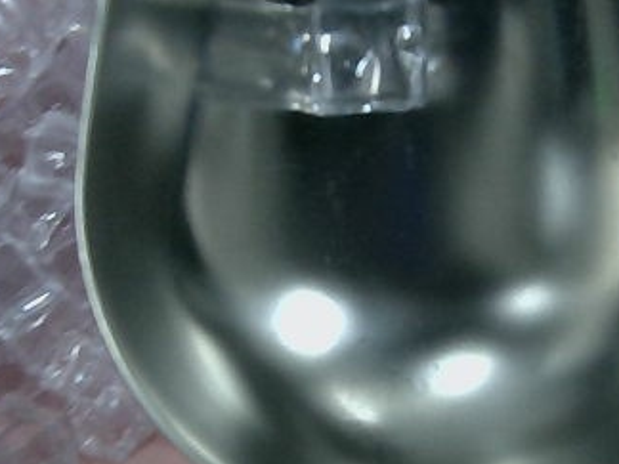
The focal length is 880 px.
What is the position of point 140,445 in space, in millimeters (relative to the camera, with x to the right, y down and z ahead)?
(-52, 66, 272)

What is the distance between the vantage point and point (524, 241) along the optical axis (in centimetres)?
14.4

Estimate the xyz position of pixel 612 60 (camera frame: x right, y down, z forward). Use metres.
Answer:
(0.050, -0.028, 0.146)

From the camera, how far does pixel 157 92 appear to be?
15.0 cm

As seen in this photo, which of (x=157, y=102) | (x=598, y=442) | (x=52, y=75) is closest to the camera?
(x=598, y=442)

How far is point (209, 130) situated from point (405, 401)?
0.187ft

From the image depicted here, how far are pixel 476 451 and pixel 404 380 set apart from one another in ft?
0.053

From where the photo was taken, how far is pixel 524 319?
141 millimetres

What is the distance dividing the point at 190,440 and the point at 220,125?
0.180 feet

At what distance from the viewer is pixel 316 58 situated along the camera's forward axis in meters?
0.154

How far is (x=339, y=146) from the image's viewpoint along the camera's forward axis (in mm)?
152

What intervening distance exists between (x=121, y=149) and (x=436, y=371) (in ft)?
0.203

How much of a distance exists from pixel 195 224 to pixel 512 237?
5.3 cm

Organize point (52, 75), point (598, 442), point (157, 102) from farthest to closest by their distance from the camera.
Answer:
point (52, 75) > point (157, 102) > point (598, 442)

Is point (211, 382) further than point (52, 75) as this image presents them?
No

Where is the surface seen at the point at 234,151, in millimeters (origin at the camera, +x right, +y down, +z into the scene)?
(-13, -14, 153)

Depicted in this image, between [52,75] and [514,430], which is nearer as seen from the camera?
[514,430]

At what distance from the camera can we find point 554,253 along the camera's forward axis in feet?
0.468

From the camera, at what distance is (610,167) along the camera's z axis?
0.144 metres

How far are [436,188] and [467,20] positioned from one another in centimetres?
2.9

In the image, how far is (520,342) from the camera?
13.9 cm

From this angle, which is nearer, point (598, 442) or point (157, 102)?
point (598, 442)

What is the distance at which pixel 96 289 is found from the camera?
0.443ft
